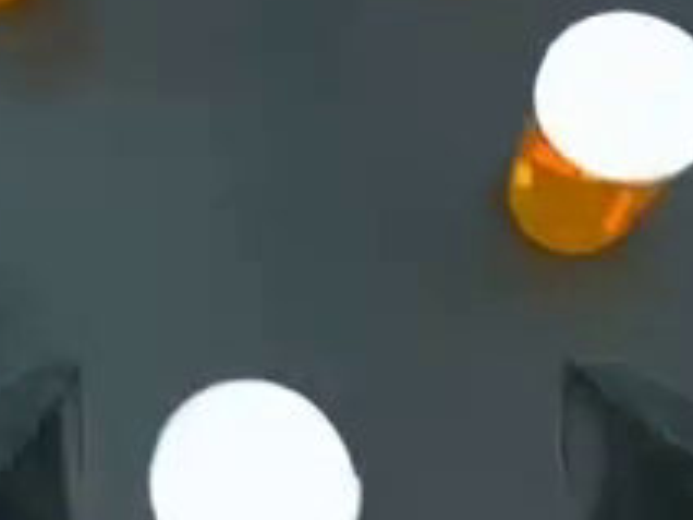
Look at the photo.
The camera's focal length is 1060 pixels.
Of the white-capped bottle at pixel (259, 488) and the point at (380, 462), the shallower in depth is the white-capped bottle at pixel (259, 488).
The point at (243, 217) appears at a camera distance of 331 millimeters.
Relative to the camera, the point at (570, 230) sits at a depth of 315 millimeters.
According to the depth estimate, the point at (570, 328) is 324 millimeters from the camera.
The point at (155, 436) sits 307 millimeters from the camera.
